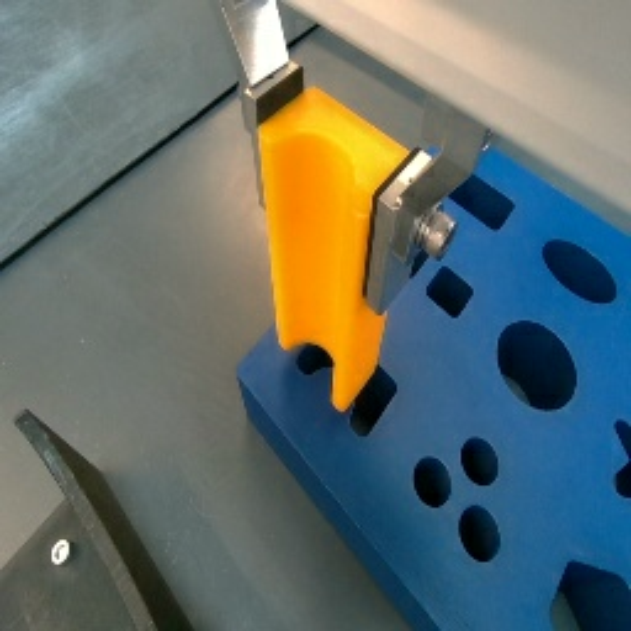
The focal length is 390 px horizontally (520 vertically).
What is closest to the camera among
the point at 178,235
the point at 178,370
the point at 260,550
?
the point at 260,550

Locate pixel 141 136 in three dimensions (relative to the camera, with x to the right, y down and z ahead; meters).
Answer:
(-0.156, -0.126, 0.358)

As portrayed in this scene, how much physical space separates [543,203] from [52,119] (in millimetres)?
391

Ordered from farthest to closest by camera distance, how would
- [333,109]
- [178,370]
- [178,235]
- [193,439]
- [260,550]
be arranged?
[178,235]
[178,370]
[193,439]
[260,550]
[333,109]

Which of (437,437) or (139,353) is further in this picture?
(139,353)

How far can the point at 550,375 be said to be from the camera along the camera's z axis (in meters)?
0.231

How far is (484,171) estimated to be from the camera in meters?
0.280

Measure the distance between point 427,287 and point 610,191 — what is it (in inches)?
7.01

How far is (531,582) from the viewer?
0.551ft

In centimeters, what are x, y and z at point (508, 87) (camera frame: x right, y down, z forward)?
(3.5, -2.9, 6.6)

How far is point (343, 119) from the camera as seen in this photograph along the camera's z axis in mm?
132

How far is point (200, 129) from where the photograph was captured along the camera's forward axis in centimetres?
38.0

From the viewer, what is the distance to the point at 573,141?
6.1cm

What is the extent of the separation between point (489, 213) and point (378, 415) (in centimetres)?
14.4

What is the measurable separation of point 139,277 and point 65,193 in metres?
0.097

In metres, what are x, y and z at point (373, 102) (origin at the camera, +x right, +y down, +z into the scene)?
(0.067, -0.165, 0.395)

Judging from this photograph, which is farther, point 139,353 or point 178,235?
point 178,235

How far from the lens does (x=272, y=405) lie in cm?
20.5

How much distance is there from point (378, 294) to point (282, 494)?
14.3 cm

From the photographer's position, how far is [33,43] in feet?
1.043

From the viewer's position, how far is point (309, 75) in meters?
0.417

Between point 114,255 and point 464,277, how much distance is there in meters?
0.268

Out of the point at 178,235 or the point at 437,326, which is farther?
the point at 178,235
